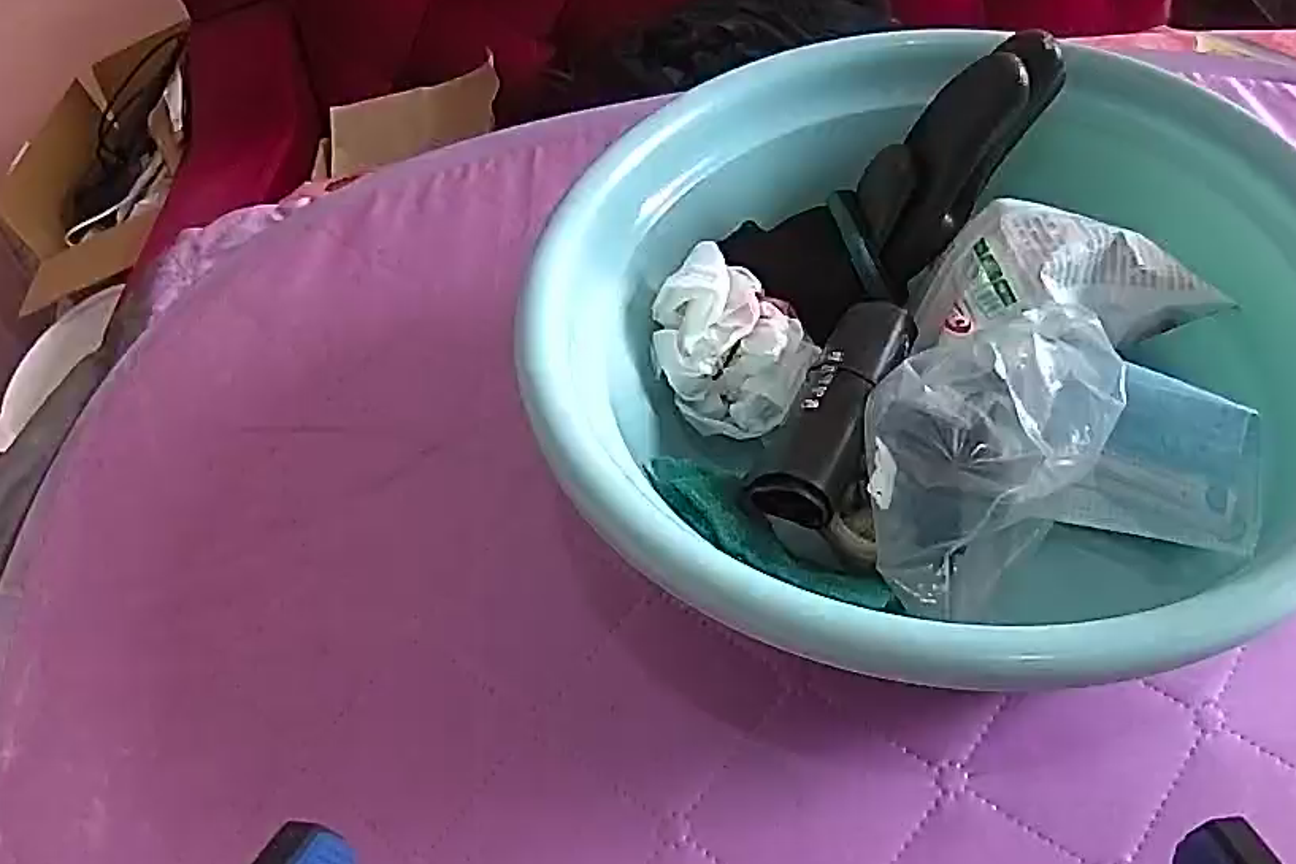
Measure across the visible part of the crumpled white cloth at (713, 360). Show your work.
True span ≈ 4.8 cm
Edge pixels: (674, 400), (773, 302)
Apparent span = √((773 - 674)² + (400 - 302)²) = 139 px
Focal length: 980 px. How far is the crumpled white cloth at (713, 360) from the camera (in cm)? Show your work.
Distance from the camera = focal length · true span / apparent span = 980 · 4.8 / 139 = 33.8 cm
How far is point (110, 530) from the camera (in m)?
0.363
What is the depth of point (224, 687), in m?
0.320
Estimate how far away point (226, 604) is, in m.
0.339
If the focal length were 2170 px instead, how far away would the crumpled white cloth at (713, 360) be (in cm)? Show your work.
Distance from the camera = focal length · true span / apparent span = 2170 · 4.8 / 139 = 74.9 cm
